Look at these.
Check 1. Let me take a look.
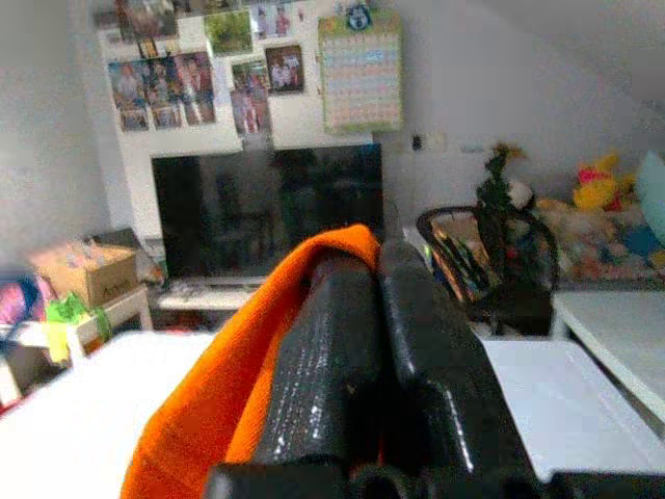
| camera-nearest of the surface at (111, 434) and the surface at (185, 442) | The surface at (185, 442). |
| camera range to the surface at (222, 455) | 8.1 centimeters. |
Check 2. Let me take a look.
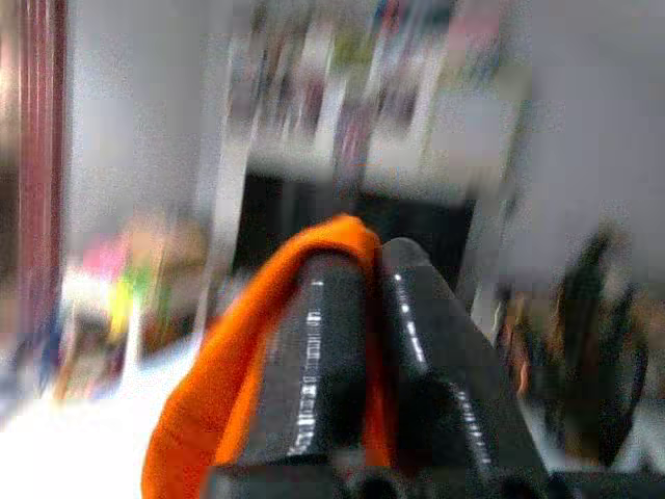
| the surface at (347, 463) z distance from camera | 7.0 centimeters. |
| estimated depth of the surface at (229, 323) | 8.4 centimeters. |
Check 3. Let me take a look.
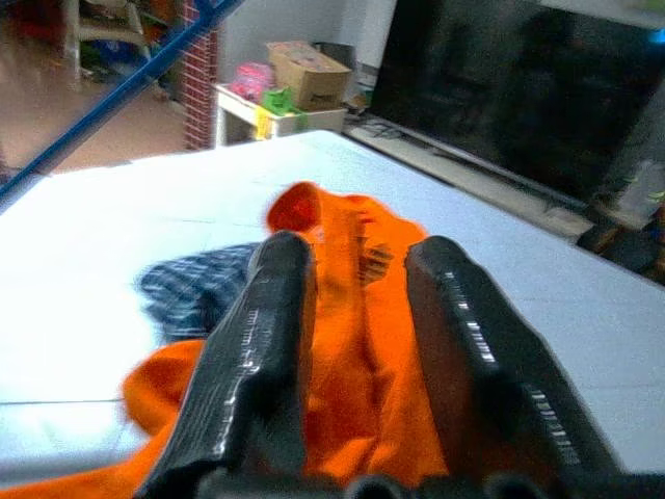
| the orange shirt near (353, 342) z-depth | 20.4 centimeters. |
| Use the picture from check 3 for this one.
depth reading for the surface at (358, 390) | 18.7 centimeters. |
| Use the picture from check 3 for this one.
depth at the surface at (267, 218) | 33.7 centimeters. |
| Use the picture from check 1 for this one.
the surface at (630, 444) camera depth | 44.8 centimeters. |
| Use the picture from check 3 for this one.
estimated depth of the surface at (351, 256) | 26.8 centimeters. |
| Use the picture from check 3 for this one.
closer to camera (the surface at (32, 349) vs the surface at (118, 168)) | The surface at (32, 349). |
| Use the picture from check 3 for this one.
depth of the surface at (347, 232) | 28.2 centimeters. |
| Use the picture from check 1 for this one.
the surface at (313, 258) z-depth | 8.6 centimeters. |
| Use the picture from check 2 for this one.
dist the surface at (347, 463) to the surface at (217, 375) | 3.1 centimeters. |
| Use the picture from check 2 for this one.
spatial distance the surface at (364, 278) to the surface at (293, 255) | 1.5 centimeters. |
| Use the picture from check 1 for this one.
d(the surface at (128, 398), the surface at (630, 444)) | 61.5 centimeters. |
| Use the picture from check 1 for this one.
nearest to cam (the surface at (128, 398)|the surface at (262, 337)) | The surface at (262, 337). |
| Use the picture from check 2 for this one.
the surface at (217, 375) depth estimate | 8.4 centimeters. |
